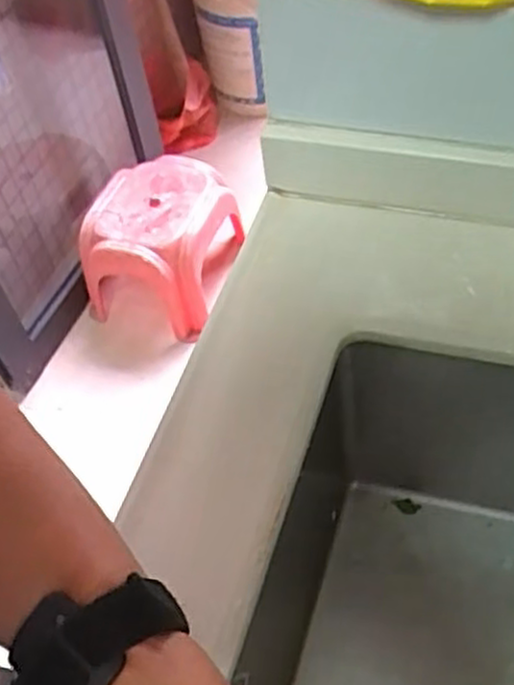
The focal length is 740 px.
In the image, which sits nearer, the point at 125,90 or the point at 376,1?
the point at 376,1

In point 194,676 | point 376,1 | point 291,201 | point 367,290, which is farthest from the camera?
point 291,201

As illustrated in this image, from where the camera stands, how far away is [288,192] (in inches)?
22.92

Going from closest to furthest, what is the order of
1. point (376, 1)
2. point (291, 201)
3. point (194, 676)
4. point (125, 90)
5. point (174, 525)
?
point (194, 676), point (174, 525), point (376, 1), point (291, 201), point (125, 90)

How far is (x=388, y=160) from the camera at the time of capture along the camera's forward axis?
21.01 inches

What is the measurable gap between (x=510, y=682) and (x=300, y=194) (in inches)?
16.08

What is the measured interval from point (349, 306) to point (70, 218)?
1.353 meters

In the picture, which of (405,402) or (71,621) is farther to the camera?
(405,402)

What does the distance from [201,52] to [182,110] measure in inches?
6.83

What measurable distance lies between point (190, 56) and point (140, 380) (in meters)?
0.905

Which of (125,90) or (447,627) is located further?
(125,90)

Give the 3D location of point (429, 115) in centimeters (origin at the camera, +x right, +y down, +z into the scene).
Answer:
(13.1, -17.1, 56.5)

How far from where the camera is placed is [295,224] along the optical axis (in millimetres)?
572

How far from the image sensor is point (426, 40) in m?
0.482

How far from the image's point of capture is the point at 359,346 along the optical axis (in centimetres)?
51.6

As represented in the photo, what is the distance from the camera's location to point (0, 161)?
159.8 cm

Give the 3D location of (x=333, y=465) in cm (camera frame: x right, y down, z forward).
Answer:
(7.1, 11.3, 66.8)

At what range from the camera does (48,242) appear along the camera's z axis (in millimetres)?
1706

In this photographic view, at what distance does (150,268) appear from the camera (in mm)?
1489

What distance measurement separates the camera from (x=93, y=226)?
60.65 inches

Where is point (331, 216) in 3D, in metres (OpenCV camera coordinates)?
(0.058, -0.095, 0.568)

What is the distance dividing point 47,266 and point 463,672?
1.388 m

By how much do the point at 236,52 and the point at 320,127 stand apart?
1527mm
